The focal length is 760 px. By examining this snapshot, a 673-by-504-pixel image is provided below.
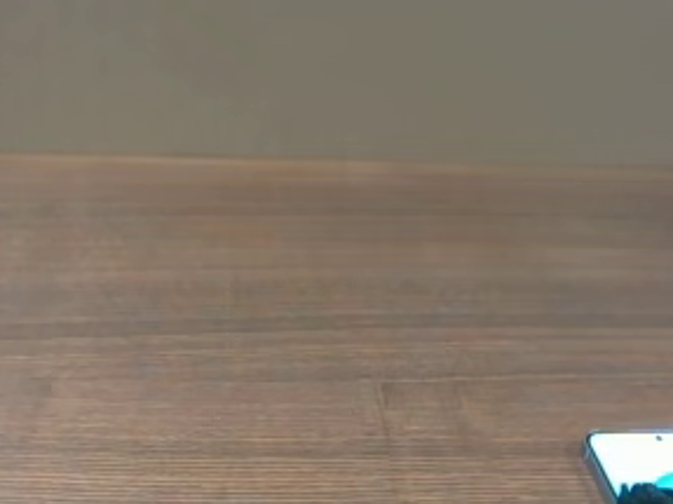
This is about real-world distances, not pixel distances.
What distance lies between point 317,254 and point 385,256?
0.045m

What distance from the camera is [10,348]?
1.280ft

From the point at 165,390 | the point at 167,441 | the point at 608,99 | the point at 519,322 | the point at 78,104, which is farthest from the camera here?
the point at 608,99

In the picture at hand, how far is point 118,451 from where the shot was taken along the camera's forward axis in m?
0.335

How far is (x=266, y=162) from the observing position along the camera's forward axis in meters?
0.622

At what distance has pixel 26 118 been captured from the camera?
59.3 cm

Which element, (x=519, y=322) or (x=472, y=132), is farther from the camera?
(x=472, y=132)

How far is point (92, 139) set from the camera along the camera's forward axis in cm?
60.9

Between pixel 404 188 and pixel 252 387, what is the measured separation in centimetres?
26.3

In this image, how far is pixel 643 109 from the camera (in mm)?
649

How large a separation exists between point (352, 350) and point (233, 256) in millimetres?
117

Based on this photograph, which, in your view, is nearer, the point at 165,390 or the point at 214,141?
the point at 165,390

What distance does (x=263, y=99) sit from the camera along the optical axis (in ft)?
1.993

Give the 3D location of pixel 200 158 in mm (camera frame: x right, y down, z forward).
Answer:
(-113, -77, 618)

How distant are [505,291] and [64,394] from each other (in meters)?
0.267

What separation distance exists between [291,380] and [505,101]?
1.140 ft

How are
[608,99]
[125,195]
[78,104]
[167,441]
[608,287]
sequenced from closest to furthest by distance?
[167,441], [608,287], [125,195], [78,104], [608,99]

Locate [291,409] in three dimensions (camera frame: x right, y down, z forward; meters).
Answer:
(-0.022, 0.077, 0.370)

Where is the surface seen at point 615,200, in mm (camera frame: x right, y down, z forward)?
(215, -40, 608)

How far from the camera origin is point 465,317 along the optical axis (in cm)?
45.2

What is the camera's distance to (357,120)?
2.055 feet

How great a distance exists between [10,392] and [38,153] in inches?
11.71

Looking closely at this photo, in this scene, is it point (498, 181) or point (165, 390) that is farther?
point (498, 181)
